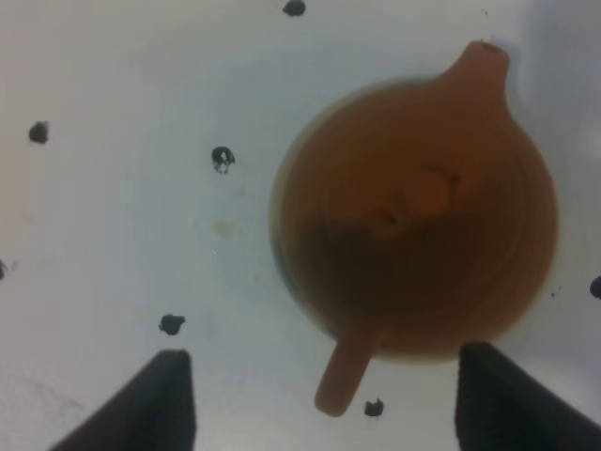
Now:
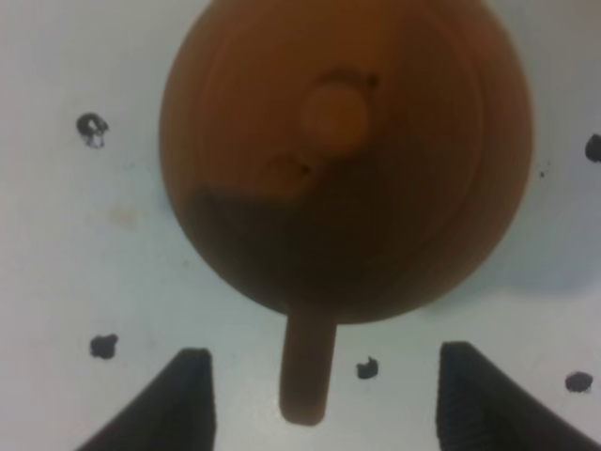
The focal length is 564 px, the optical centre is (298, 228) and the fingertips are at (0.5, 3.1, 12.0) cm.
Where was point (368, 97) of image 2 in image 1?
[450, 187]
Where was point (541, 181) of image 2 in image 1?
[551, 300]
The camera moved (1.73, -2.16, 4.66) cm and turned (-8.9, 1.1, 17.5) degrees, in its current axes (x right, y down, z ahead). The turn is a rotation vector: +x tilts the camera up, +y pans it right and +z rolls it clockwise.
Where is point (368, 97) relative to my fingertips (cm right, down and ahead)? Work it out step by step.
Same point in image 1: (450, 187)
Lens distortion: small
With the camera's turn undone = (450, 187) rotated by (8.9, -1.1, -17.5) degrees = (410, 55)
Disparity in x = 410 - 368 = 42 px
Pixels from centre = 410 - 298 = 112 px
Depth = (focal length × move right - pixels from centre × move ahead) / disparity = (564 × 1.73 - 112 × 4.66) / 42 = (975.72 - 521.92) / 42 = 453.8 / 42 = 10.8 cm
Right of the camera = (x - centre x) × depth / focal length = (368 - 298) × 10.8 / 564 = 1.3 cm
Down from the camera = (y - centre y) × depth / focal length = (97 - 228) × 10.8 / 564 = -2.5 cm
From the fingertips = (right, down, depth) - fingertips = (1.3, -2.5, 10.8) - (0.5, 3.1, 12.0) = (0.8, -5.6, -1.2) cm
Would the fingertips close on that exact spot? no
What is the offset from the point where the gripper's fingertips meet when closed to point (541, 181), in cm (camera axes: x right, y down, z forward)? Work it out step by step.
Same point in image 1: (551, 300)
Lens distortion: small
With the camera's turn undone = (551, 300) rotated by (8.9, -1.1, -17.5) degrees = (536, 136)
Disparity in y = 136 - 181 = -45 px
Pixels from centre = 136 - 228 = -92 px
Depth = (focal length × move down - pixels from centre × move ahead) / disparity = (564 × (-2.16) - (-92) × 4.66) / (-45) = (-1218.24 - (-428.72)) / (-45) = -789.52 / (-45) = 17.5 cm
Right of the camera = (x - centre x) × depth / focal length = (541 - 298) × 17.5 / 564 = 7.5 cm
Down from the camera = (y - centre y) × depth / focal length = (181 - 228) × 17.5 / 564 = -1.5 cm
From the fingertips = (right, down, depth) - fingertips = (7.5, -1.5, 17.5) - (0.5, 3.1, 12.0) = (7.0, -4.6, 5.5) cm
Would the fingertips close on that exact spot? no
